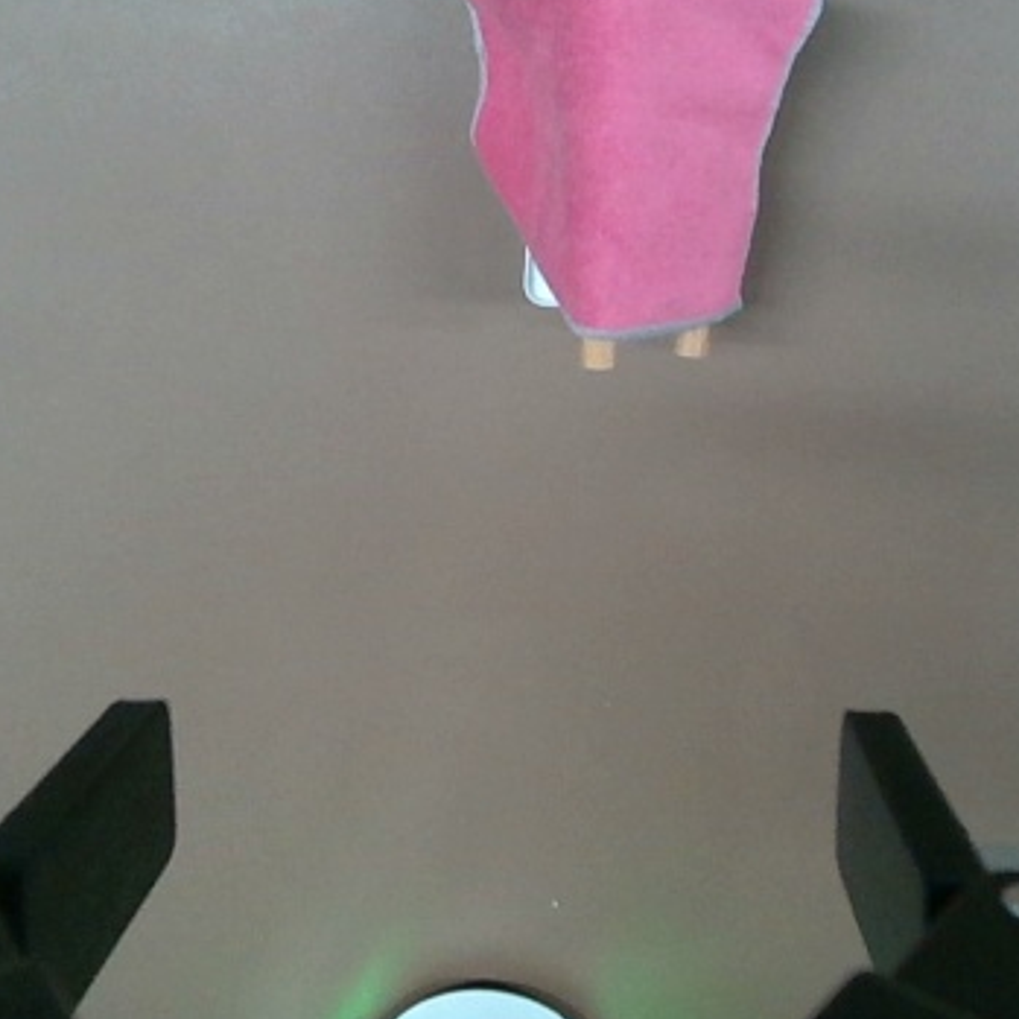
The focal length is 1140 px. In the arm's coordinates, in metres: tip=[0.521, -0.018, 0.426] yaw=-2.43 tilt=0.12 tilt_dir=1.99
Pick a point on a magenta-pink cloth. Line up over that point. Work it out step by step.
Magenta-pink cloth: pixel (640, 42)
Going straight down, the gripper lands at: (581, 345)
Error right in the picture ≈ 0.025 m
Error up in the picture ≈ 0.120 m
Picture right, in the arm's axes = (cos(yaw), sin(yaw)) = (cos(-2.43), sin(-2.43)) = (-0.757, -0.653)
Picture up, in the arm's axes = (-sin(yaw), cos(yaw)) = (0.653, -0.757)
Move = error right × picture right + error up × picture up = 0.025 × (-0.757, -0.653) + 0.120 × (0.653, -0.757) = (0.059, -0.107) m
Target = tip + move = (0.521, -0.018) + (0.059, -0.107) = (0.580, -0.125) m
Distance to move = √(0.059² + (-0.107)²) = 0.122 m
Lined up already (within 0.02 m)? 0.122 ≥ 0.02, so no
